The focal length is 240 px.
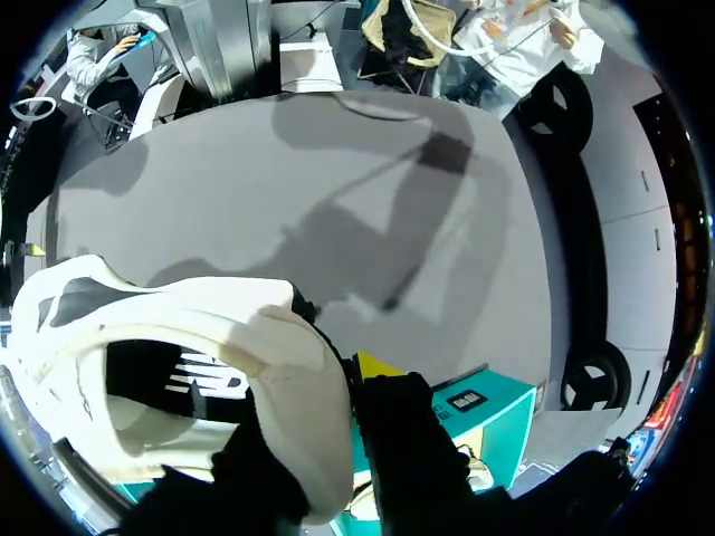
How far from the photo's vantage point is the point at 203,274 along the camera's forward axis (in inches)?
12.80

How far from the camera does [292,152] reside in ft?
1.211

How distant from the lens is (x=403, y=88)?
1245 mm

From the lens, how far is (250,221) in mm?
347

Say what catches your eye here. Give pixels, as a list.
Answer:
- shoe (202, 335)

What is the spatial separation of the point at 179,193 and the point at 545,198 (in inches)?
98.13

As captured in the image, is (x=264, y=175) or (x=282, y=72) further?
(x=282, y=72)

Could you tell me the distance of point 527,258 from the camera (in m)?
0.450

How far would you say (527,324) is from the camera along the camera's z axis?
434 mm

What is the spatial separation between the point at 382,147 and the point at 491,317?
1.299 feet

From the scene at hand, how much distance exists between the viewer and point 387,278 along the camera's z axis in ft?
1.239

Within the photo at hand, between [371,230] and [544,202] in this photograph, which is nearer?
[371,230]

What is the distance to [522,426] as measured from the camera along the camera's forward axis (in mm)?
273

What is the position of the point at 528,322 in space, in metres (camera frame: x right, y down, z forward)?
(0.429, 0.131, 0.436)

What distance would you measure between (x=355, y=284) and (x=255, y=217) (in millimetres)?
192

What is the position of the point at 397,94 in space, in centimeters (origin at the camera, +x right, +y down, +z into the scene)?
(10.8, -39.3, 42.4)

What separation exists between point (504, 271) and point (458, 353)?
20.1 cm
